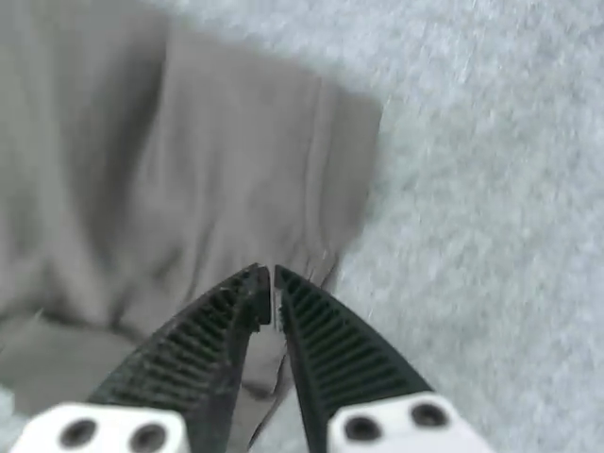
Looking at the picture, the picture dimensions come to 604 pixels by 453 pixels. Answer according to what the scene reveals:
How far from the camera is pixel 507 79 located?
195 millimetres

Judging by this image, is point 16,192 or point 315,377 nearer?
point 315,377

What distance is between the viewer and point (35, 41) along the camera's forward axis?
0.16 meters

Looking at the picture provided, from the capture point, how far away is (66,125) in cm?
16.9

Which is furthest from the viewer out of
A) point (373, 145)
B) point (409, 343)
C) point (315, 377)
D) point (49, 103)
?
point (409, 343)

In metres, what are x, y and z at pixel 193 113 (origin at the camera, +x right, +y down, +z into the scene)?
(-0.043, -0.044, 0.178)

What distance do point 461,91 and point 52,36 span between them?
16.9 cm

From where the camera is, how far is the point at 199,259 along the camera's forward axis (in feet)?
0.62

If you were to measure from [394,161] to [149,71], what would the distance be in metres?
0.11

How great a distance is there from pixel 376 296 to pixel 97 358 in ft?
0.43

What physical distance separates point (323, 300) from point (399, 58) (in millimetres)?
122

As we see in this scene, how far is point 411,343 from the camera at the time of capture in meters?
0.22

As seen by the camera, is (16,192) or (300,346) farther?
(16,192)

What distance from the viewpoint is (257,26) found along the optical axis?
174 mm

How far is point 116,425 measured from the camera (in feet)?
0.24

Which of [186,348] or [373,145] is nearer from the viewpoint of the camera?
[186,348]

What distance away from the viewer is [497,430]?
0.24 m

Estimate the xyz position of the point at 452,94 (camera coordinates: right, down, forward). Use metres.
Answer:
(0.070, -0.056, 0.193)

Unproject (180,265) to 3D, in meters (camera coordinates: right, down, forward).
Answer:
(-0.051, 0.020, 0.189)

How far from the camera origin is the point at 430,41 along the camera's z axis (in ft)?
0.61

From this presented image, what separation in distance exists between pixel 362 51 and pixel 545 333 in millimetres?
177

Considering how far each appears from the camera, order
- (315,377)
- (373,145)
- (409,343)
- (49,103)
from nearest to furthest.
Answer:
(315,377) < (49,103) < (373,145) < (409,343)

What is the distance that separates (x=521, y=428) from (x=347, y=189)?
177 mm
